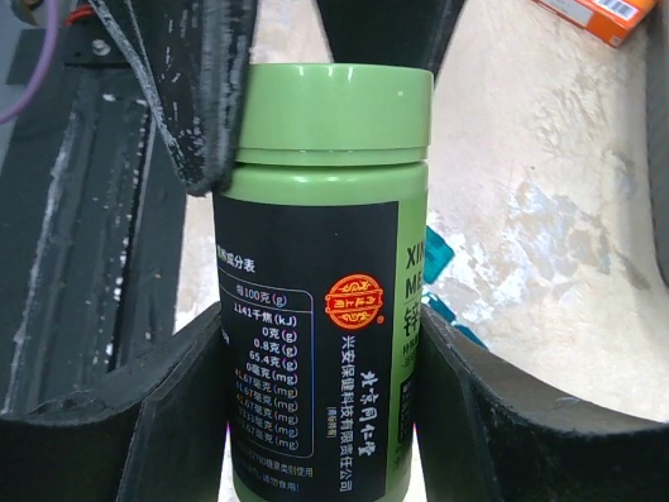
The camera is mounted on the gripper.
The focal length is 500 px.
[request] Is point (144, 226) located more distant from the camera compared to point (400, 32)?
[reply] Yes.
[request] Point (497, 86) is how far from the camera, in inches? Just the number.
[reply] 17.0
[request] hey which is further back, point (13, 214) or point (235, 290)
[reply] point (13, 214)
[request] From point (497, 86), how far is point (13, 214), in inches? Just the number.
[reply] 16.0
[request] Could you work out the distance between point (120, 133) and point (400, 32), in inches? Just the number.
[reply] 13.7
[request] Can you tell how far point (629, 67) is from the camera, in inches? Just the number.
[reply] 17.3
[request] distance camera point (120, 133)
(in inches) Just the number.
[reply] 16.1
